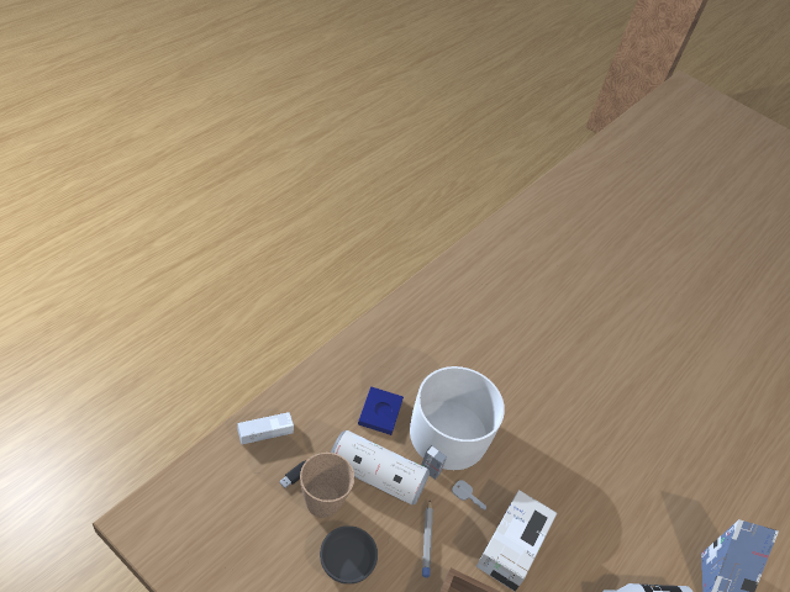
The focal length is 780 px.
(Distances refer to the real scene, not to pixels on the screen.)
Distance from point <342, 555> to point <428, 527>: 12 cm
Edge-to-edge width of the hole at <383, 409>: 3 cm
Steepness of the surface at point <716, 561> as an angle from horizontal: 90 degrees
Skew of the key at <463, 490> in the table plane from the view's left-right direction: 40 degrees
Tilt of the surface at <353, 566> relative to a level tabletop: 0 degrees
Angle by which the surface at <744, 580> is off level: 53 degrees
